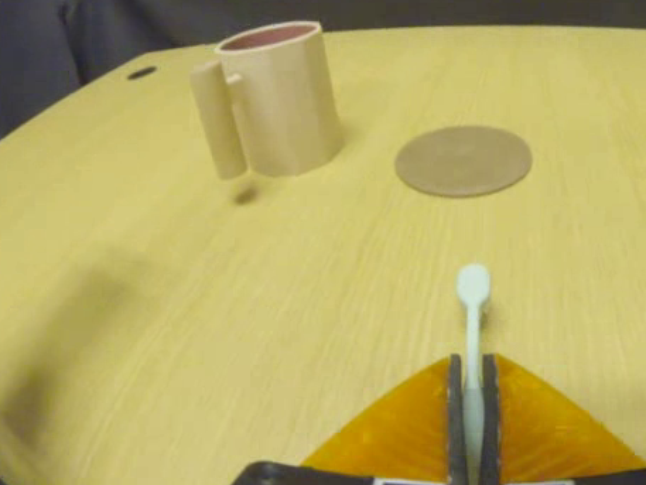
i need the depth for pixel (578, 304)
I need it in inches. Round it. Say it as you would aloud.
Seven inches.

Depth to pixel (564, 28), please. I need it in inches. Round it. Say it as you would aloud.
Twenty inches.

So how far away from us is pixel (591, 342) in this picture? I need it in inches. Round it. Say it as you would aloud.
Six inches.

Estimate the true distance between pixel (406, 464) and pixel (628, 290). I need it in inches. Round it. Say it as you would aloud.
Six inches.

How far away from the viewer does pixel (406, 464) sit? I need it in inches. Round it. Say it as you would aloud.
Four inches.

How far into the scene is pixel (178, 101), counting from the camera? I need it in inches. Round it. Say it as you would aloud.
Twenty-one inches.

